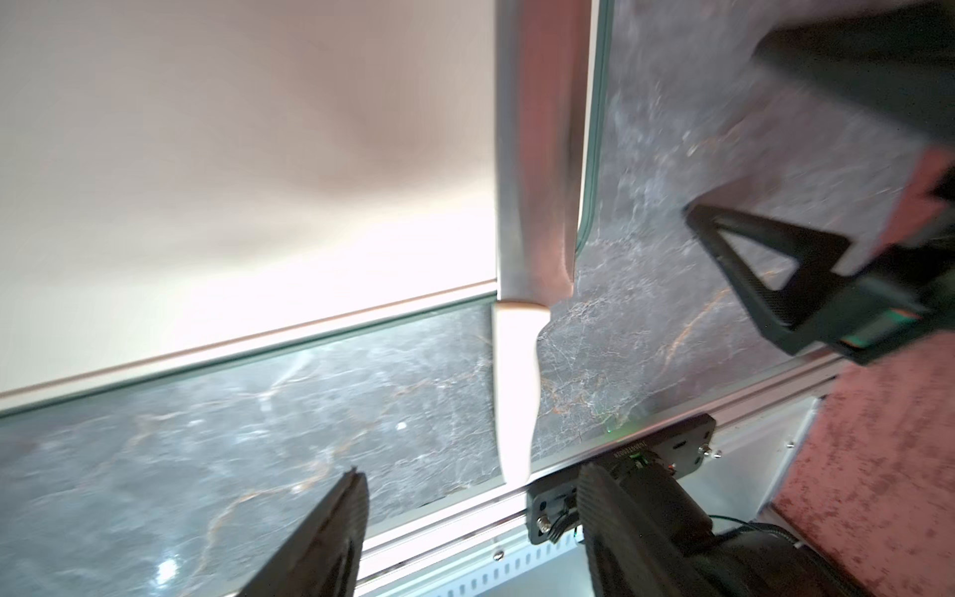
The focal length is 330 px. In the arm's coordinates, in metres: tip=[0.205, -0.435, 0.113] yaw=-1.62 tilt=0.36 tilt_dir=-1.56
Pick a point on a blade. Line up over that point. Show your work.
Blade: pixel (542, 28)
Going straight down, the gripper lands at: (413, 326)
Error right in the image ≈ 0.062 m
Error up in the image ≈ 0.120 m
Image right, in the arm's axes = (cos(yaw), sin(yaw)) = (cos(-1.62), sin(-1.62)) = (-0.049, -0.999)
Image up, in the arm's axes = (-sin(yaw), cos(yaw)) = (0.999, -0.049)
Move = error right × image right + error up × image up = 0.062 × (-0.049, -0.999) + 0.120 × (0.999, -0.049) = (0.117, -0.068) m
New position = tip + move = (0.205, -0.435) + (0.117, -0.068) = (0.322, -0.503) m
Distance to move = √(0.117² + (-0.068)²) = 0.135 m
Lined up to begin with (within 0.02 m)? 0.135 ≥ 0.02, so no
